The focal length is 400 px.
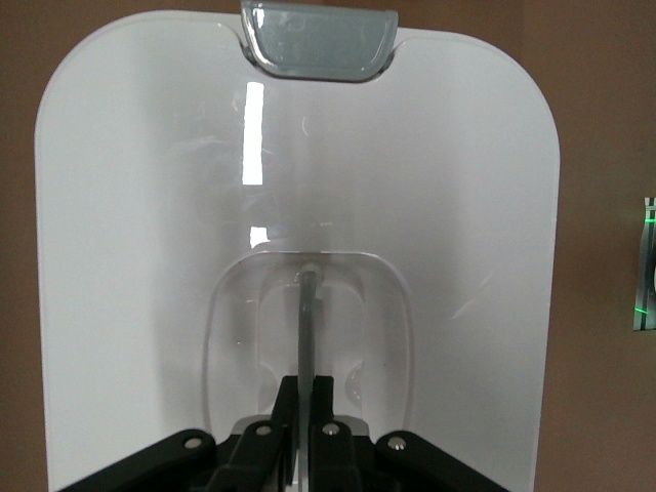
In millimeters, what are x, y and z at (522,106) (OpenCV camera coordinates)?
(83, -63, 171)

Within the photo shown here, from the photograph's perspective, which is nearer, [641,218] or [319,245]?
[319,245]

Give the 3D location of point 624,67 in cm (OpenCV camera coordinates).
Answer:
(36.6, -22.8, 49.1)

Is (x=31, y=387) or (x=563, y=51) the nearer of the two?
(x=31, y=387)

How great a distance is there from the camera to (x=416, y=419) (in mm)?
190

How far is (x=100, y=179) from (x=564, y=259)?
52.4 cm

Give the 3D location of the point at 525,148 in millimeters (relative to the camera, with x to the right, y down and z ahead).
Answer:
(86, -45, 174)

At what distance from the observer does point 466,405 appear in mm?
189

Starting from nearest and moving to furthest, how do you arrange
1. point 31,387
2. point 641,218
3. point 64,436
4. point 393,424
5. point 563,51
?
point 64,436
point 393,424
point 31,387
point 563,51
point 641,218

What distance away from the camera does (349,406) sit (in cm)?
19.0

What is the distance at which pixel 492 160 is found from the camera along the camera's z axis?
176 mm

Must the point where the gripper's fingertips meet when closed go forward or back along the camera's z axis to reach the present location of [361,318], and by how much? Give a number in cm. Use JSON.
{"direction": "forward", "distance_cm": 2.4}

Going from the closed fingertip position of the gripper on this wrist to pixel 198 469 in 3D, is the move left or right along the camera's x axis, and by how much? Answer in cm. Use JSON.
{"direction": "left", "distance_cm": 2.5}

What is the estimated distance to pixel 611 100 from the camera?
493 millimetres

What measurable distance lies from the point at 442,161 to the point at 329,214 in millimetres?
55

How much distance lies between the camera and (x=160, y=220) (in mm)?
175

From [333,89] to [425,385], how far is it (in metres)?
0.143

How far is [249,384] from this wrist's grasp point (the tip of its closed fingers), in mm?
37

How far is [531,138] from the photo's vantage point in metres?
0.173

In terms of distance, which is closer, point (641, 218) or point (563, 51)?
point (563, 51)

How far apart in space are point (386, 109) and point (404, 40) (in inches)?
1.12

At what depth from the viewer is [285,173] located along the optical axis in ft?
0.581

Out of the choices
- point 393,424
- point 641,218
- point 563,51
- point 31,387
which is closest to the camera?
point 393,424

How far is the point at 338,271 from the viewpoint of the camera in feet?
0.612

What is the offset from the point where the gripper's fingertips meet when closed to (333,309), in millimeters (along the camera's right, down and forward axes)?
(11, -35, 22)

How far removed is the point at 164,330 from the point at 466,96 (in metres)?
0.170

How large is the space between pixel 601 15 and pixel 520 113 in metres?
0.450
